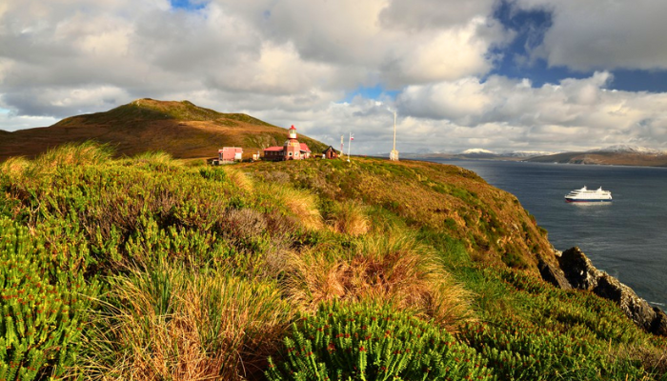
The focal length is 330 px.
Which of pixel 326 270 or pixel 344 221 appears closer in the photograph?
pixel 326 270

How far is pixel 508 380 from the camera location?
3576 mm

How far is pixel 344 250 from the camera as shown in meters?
7.08

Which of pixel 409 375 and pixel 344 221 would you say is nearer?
pixel 409 375

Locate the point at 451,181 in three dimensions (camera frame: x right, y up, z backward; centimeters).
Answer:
(1209, 93, -3419)

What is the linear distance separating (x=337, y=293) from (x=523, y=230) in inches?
1034

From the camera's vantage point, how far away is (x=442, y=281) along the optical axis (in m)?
6.48

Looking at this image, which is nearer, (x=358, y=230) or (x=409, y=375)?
(x=409, y=375)

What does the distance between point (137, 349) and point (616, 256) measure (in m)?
54.6

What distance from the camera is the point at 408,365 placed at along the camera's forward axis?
115 inches

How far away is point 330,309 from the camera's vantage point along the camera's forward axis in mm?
3467

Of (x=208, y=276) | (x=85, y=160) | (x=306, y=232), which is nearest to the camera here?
(x=208, y=276)

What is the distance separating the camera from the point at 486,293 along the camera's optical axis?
7.46m

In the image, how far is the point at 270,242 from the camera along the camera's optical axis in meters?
6.09

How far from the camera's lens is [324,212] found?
12.2 metres

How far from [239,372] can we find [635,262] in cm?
5256

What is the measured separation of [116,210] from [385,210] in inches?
475

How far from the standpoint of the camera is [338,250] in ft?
22.9

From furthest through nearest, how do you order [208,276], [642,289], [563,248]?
[563,248] > [642,289] > [208,276]

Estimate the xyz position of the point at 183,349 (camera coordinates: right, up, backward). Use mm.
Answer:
(-1471, -1555, -3262)

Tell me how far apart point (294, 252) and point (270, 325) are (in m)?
2.85

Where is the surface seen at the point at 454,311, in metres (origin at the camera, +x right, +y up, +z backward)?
(2.00, -2.00, -5.47)

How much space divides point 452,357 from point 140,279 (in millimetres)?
3504
